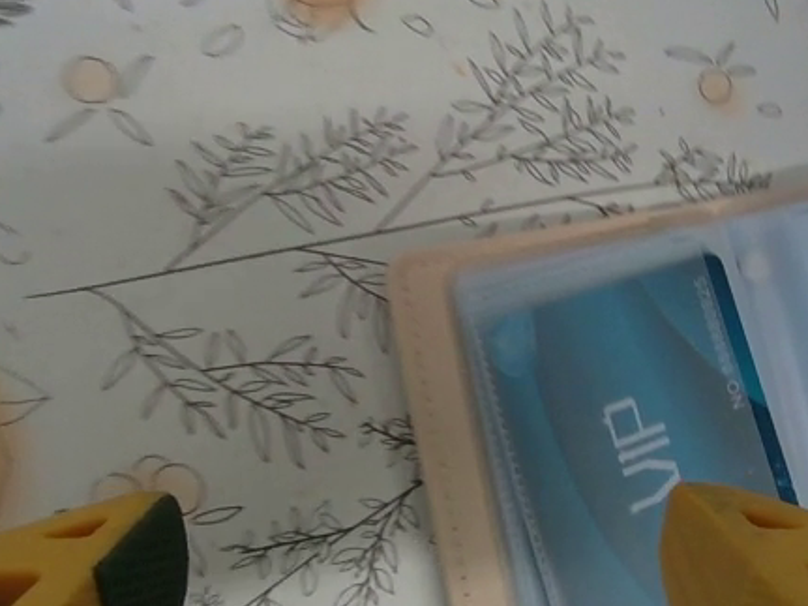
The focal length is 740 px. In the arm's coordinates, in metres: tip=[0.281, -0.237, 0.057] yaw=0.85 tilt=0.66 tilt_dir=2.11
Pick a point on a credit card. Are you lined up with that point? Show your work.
Credit card: pixel (621, 400)
Where the gripper would land, going straight down: (364, 479)
Offset right in the image ~ 0.048 m
Offset up in the image ~ 0.013 m
Image right, in the arm's axes = (cos(yaw), sin(yaw)) = (cos(0.85), sin(0.85)) = (0.660, 0.751)
Image up, in the arm's axes = (-sin(yaw), cos(yaw)) = (-0.751, 0.660)
Move = offset right * image right + offset up * image up = 0.048 * (0.660, 0.751) + 0.013 * (-0.751, 0.660) = (0.022, 0.045) m
New position = tip + move = (0.281, -0.237) + (0.022, 0.045) = (0.303, -0.192) m
Length of the move = sqrt(0.022**2 + 0.045**2) = 0.050 m
Lined up (within 0.02 m)? 0.050 >= 0.02, so no
